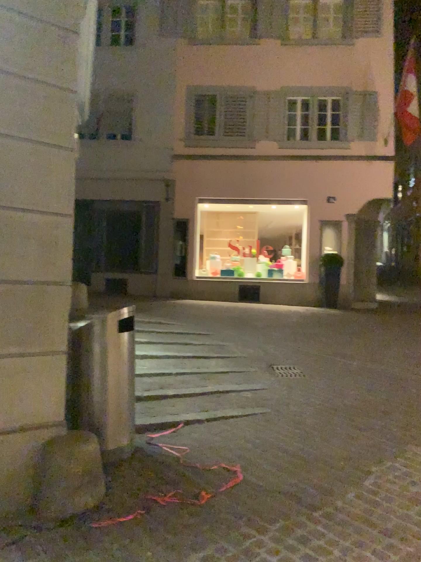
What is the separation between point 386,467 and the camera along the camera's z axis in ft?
11.2

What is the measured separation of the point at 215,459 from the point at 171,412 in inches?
37.9

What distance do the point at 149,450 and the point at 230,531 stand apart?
3.96 feet

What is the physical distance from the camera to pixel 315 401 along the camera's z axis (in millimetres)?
4758

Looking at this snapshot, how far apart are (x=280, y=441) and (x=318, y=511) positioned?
3.31 feet

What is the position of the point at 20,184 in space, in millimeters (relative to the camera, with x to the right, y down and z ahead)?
(-1246, -593, 3064)

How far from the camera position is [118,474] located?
133 inches

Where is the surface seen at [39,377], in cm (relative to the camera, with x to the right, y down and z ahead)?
(-114, 69, 314)

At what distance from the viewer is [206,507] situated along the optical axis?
294 cm

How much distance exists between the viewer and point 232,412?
4488 mm

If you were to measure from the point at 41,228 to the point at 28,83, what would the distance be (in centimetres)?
96

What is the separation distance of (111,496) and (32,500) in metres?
0.49

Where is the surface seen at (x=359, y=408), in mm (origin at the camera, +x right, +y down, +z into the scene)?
(1473, 1309, 4586)

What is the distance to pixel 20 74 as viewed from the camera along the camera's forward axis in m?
3.06

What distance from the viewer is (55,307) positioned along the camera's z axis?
3.20m

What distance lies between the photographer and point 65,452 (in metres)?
3.04

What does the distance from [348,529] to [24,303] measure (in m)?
2.43

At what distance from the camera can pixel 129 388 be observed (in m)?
3.72
